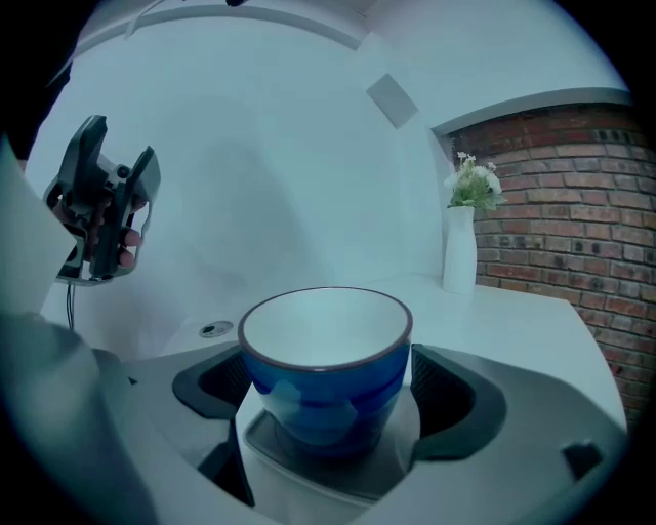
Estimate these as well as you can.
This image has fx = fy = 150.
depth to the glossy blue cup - 3.8 cm
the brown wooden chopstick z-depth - not in the image
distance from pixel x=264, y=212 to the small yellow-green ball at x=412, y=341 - no small yellow-green ball visible
